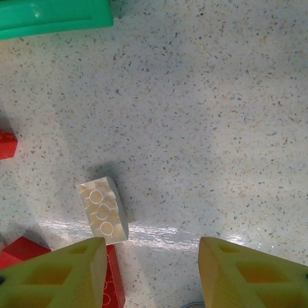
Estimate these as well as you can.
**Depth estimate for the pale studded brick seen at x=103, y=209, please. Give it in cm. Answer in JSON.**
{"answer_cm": 23.7}

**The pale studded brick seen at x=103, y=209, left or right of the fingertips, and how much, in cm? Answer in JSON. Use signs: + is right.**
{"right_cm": -4.4}

